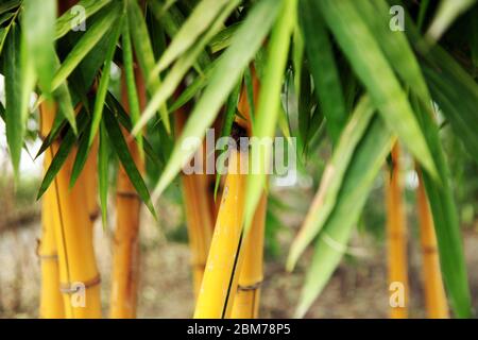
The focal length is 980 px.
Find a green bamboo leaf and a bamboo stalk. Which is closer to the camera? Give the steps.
Green bamboo leaf: pixel (446, 221), depth ≈ 111.3 cm
Bamboo stalk: pixel (253, 238), depth ≈ 151.7 cm
Comparison: 111.3 < 151.7
Closer to the camera: green bamboo leaf
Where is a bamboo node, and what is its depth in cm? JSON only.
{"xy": [75, 288], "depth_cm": 154.7}
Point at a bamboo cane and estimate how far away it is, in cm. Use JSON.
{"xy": [126, 227], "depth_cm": 183.9}
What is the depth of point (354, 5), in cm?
107.3
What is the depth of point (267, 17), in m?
1.074
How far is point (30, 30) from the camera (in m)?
1.056
